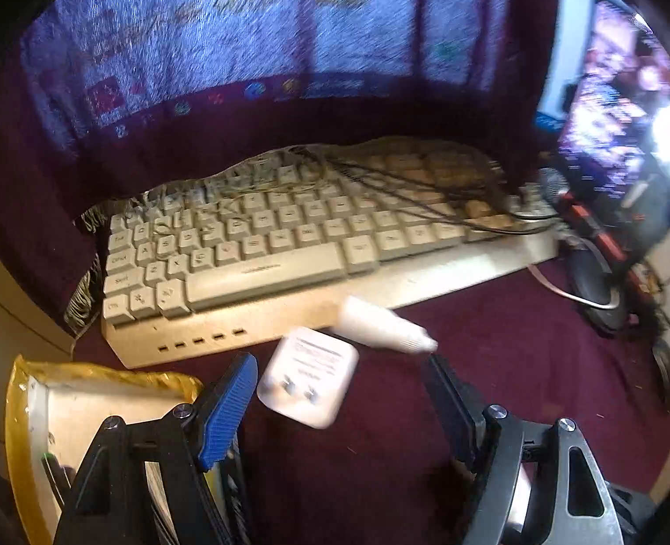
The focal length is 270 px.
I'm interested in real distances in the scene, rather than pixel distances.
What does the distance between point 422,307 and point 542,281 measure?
13.6 cm

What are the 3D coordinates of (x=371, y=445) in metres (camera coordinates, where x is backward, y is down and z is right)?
(-0.130, 0.099, 0.021)

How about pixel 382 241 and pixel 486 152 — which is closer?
pixel 382 241

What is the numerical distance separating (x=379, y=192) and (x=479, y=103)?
13.5cm

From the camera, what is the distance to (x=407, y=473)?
0.393 ft

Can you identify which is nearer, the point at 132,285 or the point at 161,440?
the point at 161,440

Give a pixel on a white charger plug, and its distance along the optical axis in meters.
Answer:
[307,375], 0.131 meters

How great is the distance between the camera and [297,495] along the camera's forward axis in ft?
0.366

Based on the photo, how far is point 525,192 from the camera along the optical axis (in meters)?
0.196

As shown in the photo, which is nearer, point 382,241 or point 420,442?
point 420,442

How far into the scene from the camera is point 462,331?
17.2 cm

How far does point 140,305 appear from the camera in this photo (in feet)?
0.481

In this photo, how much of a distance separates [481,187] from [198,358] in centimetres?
27.4

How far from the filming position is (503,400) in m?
0.143

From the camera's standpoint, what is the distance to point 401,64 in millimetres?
155

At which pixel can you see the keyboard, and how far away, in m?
[292,251], 0.173 m

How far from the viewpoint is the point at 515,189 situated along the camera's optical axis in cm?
19.6

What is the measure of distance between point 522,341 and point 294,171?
223 mm

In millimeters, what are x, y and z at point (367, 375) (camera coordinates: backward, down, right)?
(-155, 62, 20)
